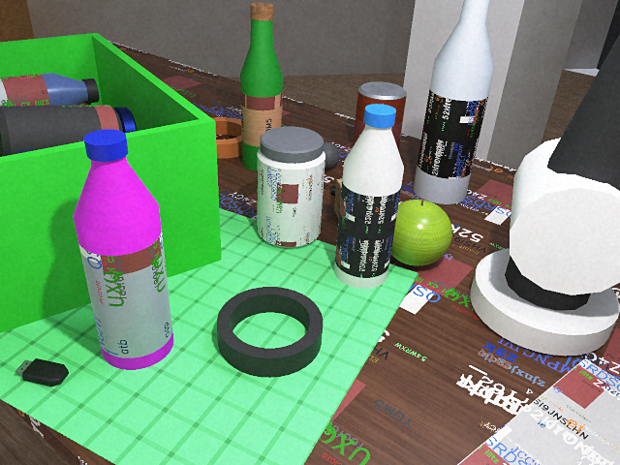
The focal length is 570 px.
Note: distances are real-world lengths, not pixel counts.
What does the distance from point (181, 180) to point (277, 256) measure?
0.15 meters

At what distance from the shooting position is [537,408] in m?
0.45

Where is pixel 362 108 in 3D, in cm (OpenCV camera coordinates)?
(8.0, -18.8, 85.3)

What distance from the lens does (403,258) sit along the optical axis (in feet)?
2.09

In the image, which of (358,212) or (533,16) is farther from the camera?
(533,16)

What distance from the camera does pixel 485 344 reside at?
559mm

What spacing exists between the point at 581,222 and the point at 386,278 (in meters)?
0.22

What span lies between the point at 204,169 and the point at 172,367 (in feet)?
0.66

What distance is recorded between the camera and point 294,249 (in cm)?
67.9

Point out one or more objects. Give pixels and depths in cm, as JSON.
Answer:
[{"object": "plug", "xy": [43, 372], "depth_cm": 48.8}, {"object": "bottle", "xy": [46, 90], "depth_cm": 67.5}]

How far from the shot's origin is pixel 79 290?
0.57 meters

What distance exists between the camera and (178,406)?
0.48 meters

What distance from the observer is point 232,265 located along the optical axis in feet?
2.12

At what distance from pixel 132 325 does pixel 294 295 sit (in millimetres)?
163

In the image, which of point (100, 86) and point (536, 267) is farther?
point (100, 86)

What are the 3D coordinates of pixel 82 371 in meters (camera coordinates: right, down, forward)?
(-0.202, 0.124, 0.503)

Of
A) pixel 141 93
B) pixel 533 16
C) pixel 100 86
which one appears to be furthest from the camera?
pixel 533 16

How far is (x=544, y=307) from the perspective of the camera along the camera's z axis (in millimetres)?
556
